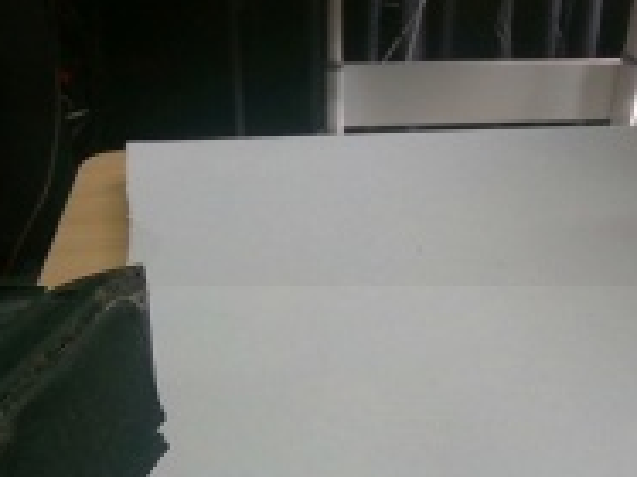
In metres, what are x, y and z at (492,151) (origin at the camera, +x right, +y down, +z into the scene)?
(0.102, -0.051, 0.430)

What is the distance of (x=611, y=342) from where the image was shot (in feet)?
0.789

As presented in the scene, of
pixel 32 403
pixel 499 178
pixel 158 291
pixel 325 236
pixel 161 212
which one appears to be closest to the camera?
pixel 32 403

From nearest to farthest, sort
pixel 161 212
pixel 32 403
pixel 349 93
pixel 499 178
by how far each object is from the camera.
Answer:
pixel 32 403
pixel 161 212
pixel 499 178
pixel 349 93

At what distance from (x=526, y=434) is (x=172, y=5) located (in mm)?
1549

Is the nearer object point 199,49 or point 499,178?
point 499,178

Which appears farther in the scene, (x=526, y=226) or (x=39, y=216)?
(x=39, y=216)

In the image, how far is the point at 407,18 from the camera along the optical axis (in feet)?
5.553

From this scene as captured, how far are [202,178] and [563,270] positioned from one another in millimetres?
192

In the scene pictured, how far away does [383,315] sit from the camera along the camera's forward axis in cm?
26.2

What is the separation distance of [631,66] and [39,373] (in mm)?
1730

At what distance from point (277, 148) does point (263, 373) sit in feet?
0.743

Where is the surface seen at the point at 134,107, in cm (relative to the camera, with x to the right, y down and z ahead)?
(-39.6, -28.4, 167.9)

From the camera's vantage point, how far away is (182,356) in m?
0.241

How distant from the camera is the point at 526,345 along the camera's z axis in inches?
9.47

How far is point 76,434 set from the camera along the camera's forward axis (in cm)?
7.9

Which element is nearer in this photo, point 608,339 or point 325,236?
point 608,339

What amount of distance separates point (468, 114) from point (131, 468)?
5.283 ft

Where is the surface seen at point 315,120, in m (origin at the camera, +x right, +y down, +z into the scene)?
(-0.003, -0.267, 1.724)

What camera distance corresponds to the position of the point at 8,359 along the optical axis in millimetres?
77

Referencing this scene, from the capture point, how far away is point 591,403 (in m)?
0.210

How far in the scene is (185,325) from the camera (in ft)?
0.850

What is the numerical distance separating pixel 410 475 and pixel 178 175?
0.251m
